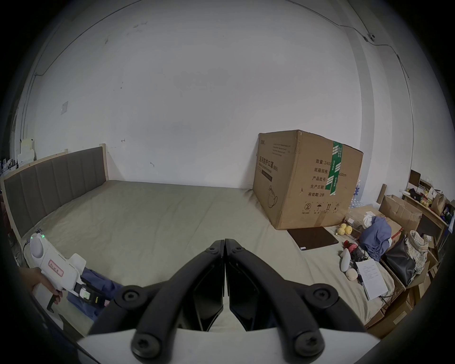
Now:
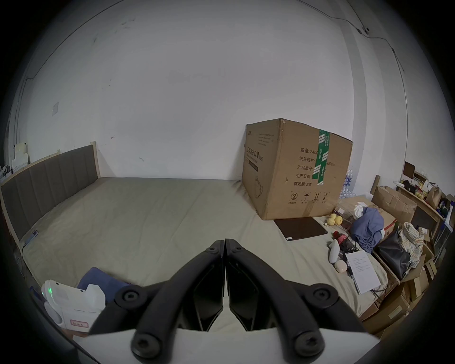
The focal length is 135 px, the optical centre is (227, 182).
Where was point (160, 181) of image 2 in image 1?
[171, 187]
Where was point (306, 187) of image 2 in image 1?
[319, 197]
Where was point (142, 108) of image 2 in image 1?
[154, 112]
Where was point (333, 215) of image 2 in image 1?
[343, 225]
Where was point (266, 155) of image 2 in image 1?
[282, 165]
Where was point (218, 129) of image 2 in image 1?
[231, 137]
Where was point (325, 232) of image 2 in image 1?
[336, 241]
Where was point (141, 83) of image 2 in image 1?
[154, 87]
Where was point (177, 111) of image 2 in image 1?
[191, 117]
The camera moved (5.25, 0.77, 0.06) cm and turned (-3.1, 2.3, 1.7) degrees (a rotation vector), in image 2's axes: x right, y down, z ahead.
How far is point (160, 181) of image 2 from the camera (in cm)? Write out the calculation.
In image 1: (171, 187)
Lens distortion: too large to triangulate
Estimated depth: about 102.7 cm
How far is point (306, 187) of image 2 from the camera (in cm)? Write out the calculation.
In image 1: (319, 197)
Lens distortion: too large to triangulate
Estimated depth: about 61.6 cm
